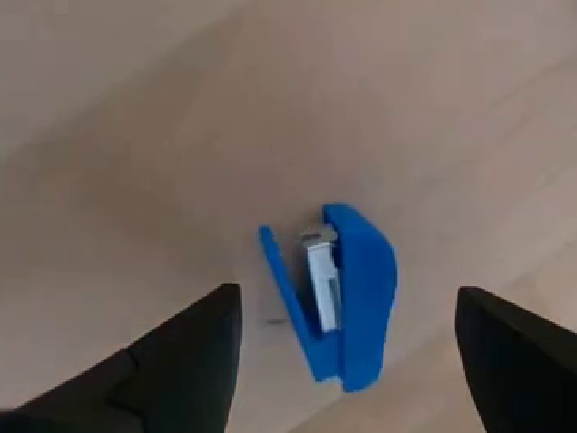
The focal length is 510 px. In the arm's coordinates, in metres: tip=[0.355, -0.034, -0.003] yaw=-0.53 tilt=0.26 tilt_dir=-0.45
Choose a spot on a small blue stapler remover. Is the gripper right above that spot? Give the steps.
Small blue stapler remover: pixel (342, 316)
Going straight down, the gripper lands at: (355, 308)
Offset right in the image ~ -0.003 m
Offset up in the image ~ -0.002 m
Image right, in the arm's axes = (cos(yaw), sin(yaw)) = (cos(-0.53), sin(-0.53)) = (0.863, -0.506)
Image up, in the arm's axes = (-sin(yaw), cos(yaw)) = (0.506, 0.863)
Move = offset right * image right + offset up * image up = -0.003 * (0.863, -0.506) + (-0.002) * (0.506, 0.863) = (-0.004, 0.000) m
Goal = tip + move = (0.355, -0.034) + (-0.004, 0.000) = (0.351, -0.034) m
Length of the move = sqrt((-0.004)**2 + 0.000**2) = 0.004 m
Lined up (within 0.02 m)? 0.004 < 0.02, so yes
